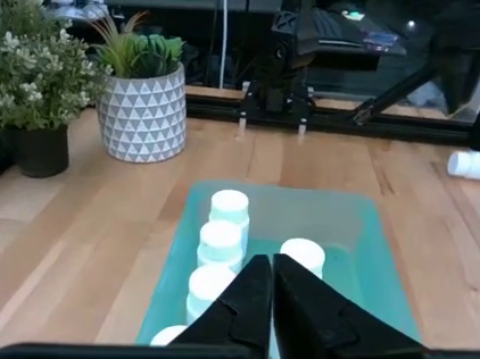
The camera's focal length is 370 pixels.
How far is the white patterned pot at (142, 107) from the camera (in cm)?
53.2
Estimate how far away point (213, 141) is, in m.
0.63
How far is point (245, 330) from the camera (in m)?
0.06
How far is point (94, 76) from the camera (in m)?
0.46
